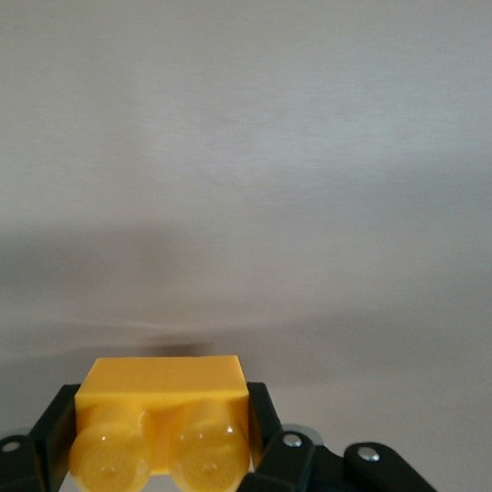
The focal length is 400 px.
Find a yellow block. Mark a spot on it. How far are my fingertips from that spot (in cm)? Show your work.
Where the fingertips would meet: pixel (164, 400), depth ≈ 16.4 cm
Yellow block: pixel (156, 415), depth ≈ 13.7 cm
Forward = object depth - fingertip depth = 13.7 - 16.4 = -2.7 cm
Right of the fingertips ≈ -0.1 cm
Down from the fingertips ≈ -0.5 cm
Straight-line distance = √(forward² + right² + down²) = √((-2.7)² + (-0.1)² + (-0.5)²) = 2.7 cm
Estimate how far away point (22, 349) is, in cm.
20.0
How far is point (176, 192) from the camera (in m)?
0.196
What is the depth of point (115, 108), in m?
0.189
